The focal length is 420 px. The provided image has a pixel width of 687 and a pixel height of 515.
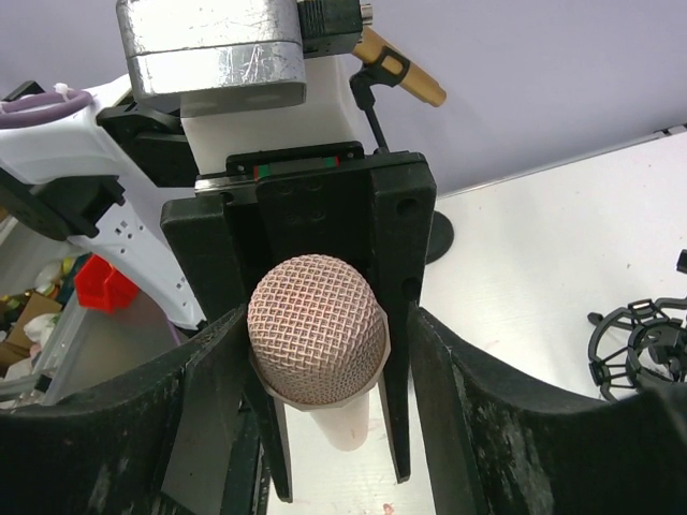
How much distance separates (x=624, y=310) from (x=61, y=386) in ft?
3.13

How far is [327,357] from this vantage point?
0.413 feet

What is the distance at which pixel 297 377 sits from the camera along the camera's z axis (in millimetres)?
128

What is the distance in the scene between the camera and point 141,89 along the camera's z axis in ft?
0.33

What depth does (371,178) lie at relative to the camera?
0.479 feet

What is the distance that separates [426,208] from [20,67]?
30.96 inches

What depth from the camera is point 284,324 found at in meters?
0.13

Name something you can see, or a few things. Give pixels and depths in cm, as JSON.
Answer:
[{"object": "black shock-mount clip", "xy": [640, 344], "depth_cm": 31.1}]

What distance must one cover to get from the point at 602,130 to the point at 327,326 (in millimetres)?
766

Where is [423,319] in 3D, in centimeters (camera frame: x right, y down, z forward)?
(2.3, 1.8, 12.5)

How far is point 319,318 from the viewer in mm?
129

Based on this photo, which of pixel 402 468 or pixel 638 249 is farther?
pixel 638 249

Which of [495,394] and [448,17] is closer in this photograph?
[495,394]

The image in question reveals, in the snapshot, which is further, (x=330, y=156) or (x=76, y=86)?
(x=76, y=86)

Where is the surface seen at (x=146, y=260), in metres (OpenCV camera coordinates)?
(-0.235, 0.001, 0.493)

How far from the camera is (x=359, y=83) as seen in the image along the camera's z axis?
0.51m

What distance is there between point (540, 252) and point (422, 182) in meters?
0.53

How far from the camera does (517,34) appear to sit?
59.8 cm
